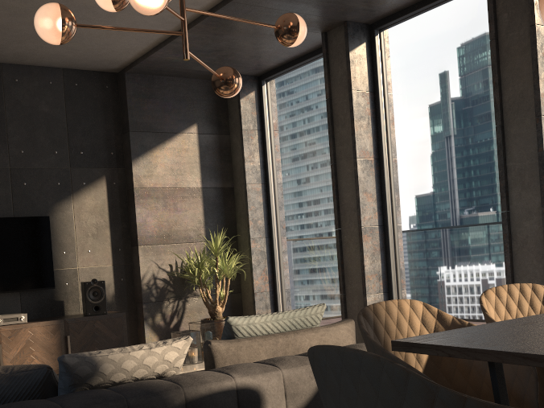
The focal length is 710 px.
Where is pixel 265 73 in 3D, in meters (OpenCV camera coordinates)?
(-0.06, -1.42, 7.94)

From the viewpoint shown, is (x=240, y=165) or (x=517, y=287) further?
(x=240, y=165)

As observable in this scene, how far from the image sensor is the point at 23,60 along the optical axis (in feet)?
23.3

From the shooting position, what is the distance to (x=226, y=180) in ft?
26.6

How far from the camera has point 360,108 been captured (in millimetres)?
6337

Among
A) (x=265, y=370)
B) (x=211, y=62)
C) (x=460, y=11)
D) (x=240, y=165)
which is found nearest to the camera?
(x=265, y=370)

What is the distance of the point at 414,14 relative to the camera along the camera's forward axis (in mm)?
6056

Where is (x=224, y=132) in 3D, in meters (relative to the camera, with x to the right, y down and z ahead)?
(-0.54, -0.80, 8.16)

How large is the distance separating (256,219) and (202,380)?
5308 mm

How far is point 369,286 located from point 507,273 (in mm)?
1552

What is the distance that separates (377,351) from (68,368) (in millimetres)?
1089

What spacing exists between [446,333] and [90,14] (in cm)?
479

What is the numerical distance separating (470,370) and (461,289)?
329 centimetres

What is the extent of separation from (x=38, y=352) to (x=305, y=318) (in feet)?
13.5

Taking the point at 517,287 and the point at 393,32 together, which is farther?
the point at 393,32

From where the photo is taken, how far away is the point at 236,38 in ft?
21.8

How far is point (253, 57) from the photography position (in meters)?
7.33

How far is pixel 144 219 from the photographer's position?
7.54m

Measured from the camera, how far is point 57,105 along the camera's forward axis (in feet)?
24.2

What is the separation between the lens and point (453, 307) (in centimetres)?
572

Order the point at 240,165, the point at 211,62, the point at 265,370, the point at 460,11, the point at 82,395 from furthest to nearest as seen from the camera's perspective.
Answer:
the point at 240,165, the point at 211,62, the point at 460,11, the point at 265,370, the point at 82,395

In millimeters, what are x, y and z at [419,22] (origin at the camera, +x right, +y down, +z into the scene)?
(1230, -1498, 6007)

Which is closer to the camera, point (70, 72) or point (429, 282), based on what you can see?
point (429, 282)
